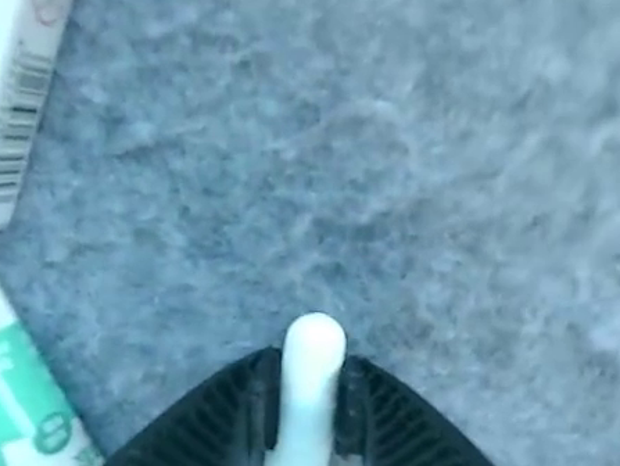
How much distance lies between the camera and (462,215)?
0.381 ft

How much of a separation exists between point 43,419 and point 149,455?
3.8 centimetres

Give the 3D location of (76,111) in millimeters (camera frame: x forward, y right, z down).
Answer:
(123, -44, -23)

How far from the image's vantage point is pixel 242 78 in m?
0.118

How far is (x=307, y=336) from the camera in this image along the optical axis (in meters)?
0.123

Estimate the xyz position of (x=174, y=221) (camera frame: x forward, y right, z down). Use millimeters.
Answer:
(124, -26, -2)

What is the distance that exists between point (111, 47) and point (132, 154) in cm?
2.0

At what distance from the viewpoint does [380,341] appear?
0.122m

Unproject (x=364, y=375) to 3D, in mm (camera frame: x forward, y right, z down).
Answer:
(120, 10, 28)

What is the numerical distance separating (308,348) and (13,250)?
62 millimetres

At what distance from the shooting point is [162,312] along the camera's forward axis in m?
0.127

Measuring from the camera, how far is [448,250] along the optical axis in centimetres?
11.7

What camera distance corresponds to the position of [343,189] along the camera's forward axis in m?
0.119

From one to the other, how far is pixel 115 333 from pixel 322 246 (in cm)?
4.6

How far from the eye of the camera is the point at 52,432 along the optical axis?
0.122 metres

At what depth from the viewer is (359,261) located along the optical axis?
12.0cm

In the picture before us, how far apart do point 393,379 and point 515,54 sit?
0.063 m
